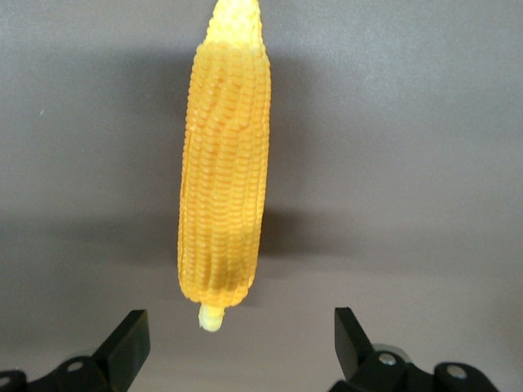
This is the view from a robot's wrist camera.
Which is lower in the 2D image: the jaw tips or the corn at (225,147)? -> The jaw tips
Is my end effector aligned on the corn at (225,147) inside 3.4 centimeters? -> No
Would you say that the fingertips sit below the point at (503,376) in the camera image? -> No
